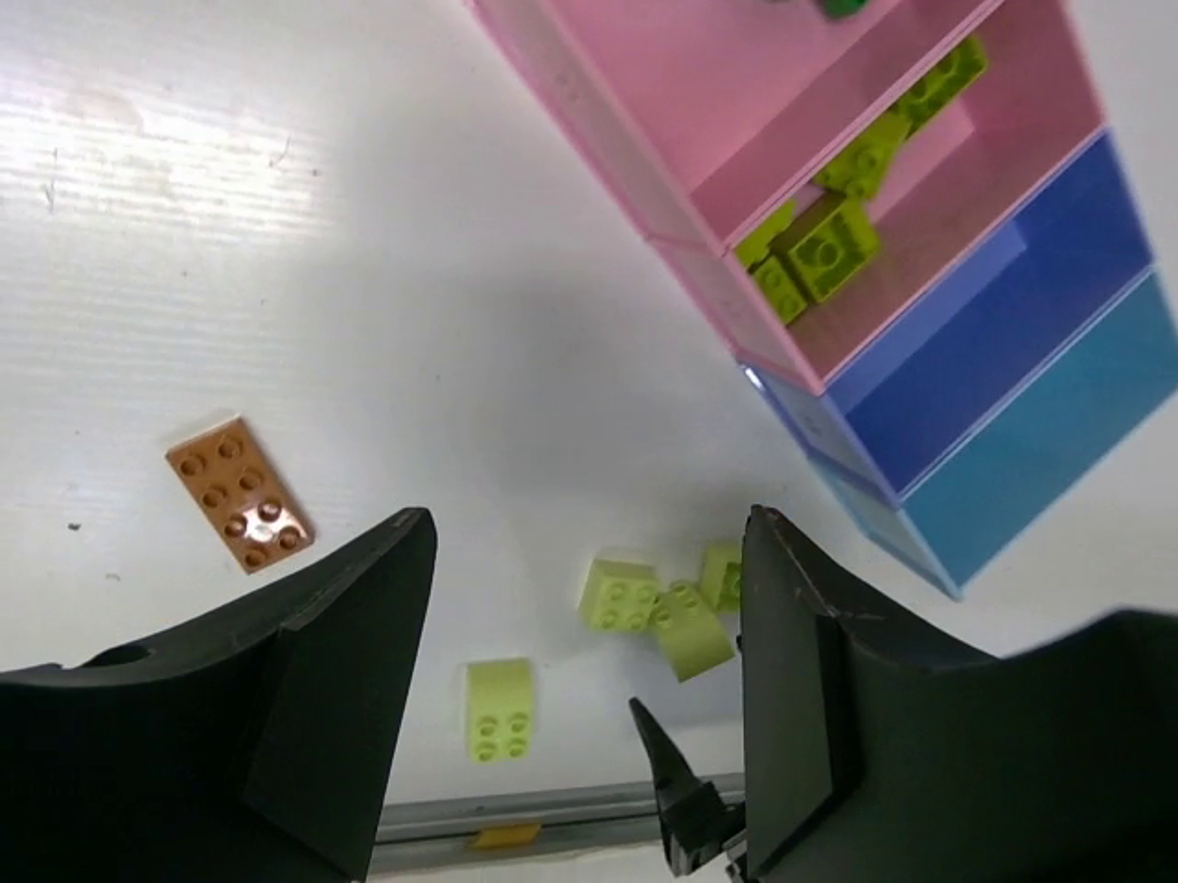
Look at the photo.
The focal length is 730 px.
Determine the length of the lime brick at (497, 685). Give it in centimeters. Round it. Number only.
Answer: 5
How far does the lime brick at (497, 685) lie from the point of view of this shot in centimeters? Round it. Number only.
Answer: 37
How wide do my fingers need to spread to hold the lime brick at (497, 685) in centimeters? Round it. Number only.
Answer: 3
